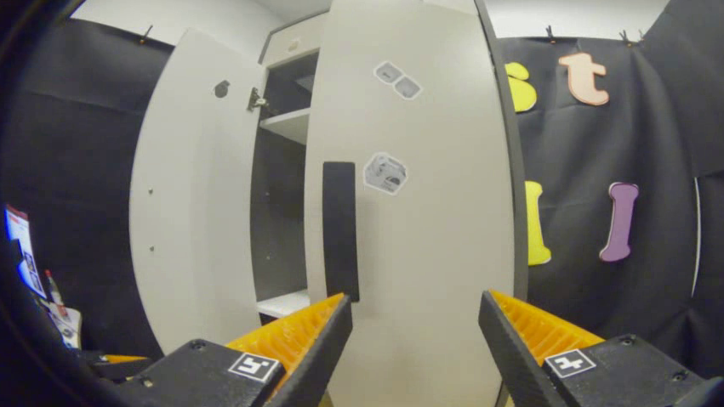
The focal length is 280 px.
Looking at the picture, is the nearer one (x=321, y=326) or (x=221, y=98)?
(x=321, y=326)

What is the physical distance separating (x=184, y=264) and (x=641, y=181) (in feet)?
3.999

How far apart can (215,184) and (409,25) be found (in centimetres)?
44.8

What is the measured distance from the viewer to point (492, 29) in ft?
1.075

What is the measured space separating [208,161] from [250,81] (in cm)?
22.4

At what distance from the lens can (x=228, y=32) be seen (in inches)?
54.52

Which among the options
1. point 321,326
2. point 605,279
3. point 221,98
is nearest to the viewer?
point 321,326

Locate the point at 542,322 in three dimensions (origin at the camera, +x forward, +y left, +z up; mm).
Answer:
(91, -77, -62)

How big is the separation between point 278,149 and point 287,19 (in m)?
2.074

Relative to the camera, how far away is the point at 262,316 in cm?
53.6

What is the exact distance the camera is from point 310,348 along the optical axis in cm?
9.8

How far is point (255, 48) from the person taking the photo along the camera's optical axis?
163.0 centimetres

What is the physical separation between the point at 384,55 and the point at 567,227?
2.473ft

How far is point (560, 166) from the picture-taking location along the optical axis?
0.675m

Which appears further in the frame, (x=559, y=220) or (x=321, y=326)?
(x=559, y=220)

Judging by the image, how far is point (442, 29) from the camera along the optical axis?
0.320 meters

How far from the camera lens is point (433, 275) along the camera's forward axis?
0.300 meters

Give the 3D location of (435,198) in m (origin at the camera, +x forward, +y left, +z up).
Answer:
(0.304, -0.084, 0.006)

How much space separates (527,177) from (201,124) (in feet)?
2.855

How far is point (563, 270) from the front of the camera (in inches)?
25.82

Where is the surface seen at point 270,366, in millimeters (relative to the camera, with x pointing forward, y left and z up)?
(74, 34, -63)

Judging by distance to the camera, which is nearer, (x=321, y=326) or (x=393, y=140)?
(x=321, y=326)

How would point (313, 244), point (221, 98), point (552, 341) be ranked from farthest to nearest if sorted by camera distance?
point (221, 98) > point (313, 244) > point (552, 341)
